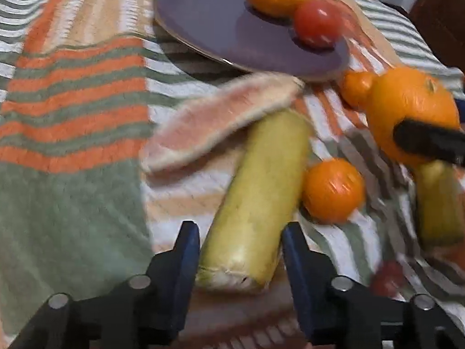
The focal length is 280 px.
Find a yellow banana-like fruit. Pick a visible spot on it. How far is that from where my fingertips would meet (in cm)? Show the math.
Where the fingertips would meet: pixel (243, 232), depth ≈ 13.1 cm
Yellow banana-like fruit: pixel (258, 201), depth ≈ 12.4 cm
Forward = object depth − fingertip depth = 12.4 − 13.1 = -0.7 cm
Right of the fingertips ≈ 0.7 cm
Down from the fingertips ≈ -1.6 cm
Total distance = √(forward² + right² + down²) = √((-0.7)² + 0.7² + (-1.6)²) = 1.9 cm
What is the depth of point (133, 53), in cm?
18.9
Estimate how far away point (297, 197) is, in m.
0.138
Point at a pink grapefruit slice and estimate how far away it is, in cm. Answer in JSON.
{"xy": [224, 119], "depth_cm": 15.6}
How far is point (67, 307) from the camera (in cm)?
6.0
